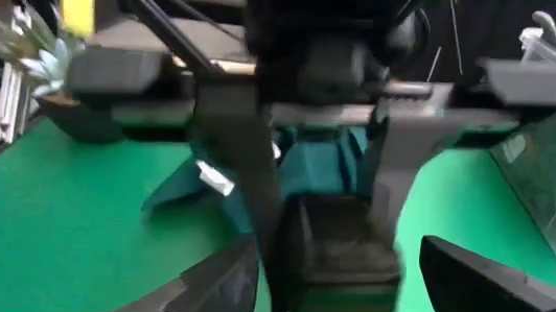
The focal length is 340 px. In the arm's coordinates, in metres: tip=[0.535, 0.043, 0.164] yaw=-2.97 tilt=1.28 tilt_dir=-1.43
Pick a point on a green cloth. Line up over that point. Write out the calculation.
Green cloth: at (72, 256)
Going straight down, the gripper lands at: (344, 246)
Offset right in the image: about -0.192 m
Offset up in the image: about 0.109 m (as if seen from straight overhead; perspective puts the point's pixel below the landing spot)
Image right, in the arm's axes = (cos(yaw), sin(yaw)) = (cos(-2.97), sin(-2.97)) = (-0.985, -0.171)
Image up, in the arm's axes = (-sin(yaw), cos(yaw)) = (0.171, -0.985)
Move = offset right * image right + offset up * image up = -0.192 * (-0.985, -0.171) + 0.109 * (0.171, -0.985) = (0.208, -0.075) m
Target = tip + move = (0.535, 0.043) + (0.208, -0.075) = (0.743, -0.032) m
Distance to move = sqrt(0.208^2 + (-0.075)^2) = 0.221 m
Lined up before the move (within 0.02 m)? 0.221 >= 0.02, so no
